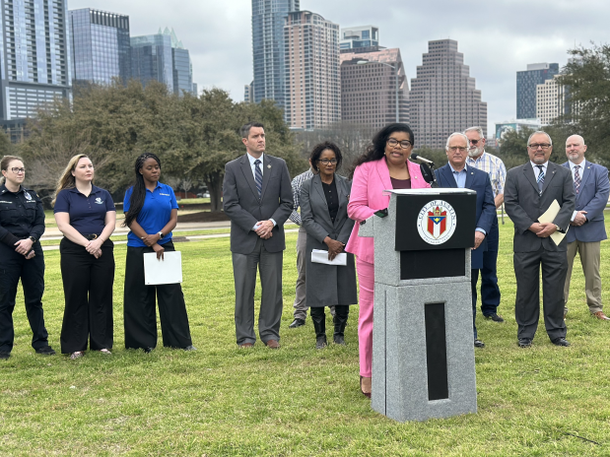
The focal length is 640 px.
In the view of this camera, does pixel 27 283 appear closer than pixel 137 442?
No

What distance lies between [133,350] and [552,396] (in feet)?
14.1

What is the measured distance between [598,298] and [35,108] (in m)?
68.3

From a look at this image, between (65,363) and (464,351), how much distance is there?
4.10m

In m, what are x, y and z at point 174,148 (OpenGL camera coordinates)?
(-7.27, 4.49, -35.85)

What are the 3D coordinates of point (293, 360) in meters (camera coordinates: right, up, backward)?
(-0.12, -1.34, -6.46)

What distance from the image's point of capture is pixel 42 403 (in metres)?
5.27

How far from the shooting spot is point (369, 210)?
498 cm

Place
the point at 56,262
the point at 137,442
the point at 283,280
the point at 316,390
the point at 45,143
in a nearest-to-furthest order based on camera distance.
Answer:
1. the point at 137,442
2. the point at 316,390
3. the point at 283,280
4. the point at 56,262
5. the point at 45,143

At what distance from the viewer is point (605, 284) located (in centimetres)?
1025

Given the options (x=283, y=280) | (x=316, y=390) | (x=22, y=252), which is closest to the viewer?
(x=316, y=390)

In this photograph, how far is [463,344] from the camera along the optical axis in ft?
15.3

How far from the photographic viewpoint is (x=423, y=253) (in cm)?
451

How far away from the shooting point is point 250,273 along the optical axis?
718 cm

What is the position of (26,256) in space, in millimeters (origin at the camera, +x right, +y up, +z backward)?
(-2965, -299, -6851)

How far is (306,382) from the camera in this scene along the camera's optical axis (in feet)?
18.5

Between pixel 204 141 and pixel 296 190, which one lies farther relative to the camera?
pixel 204 141

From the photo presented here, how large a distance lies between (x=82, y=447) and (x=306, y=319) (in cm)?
464

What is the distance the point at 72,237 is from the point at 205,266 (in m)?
7.82

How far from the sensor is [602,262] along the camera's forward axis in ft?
42.2

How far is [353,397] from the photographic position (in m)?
5.21

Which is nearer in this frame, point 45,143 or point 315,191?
point 315,191

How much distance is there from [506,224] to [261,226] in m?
21.3
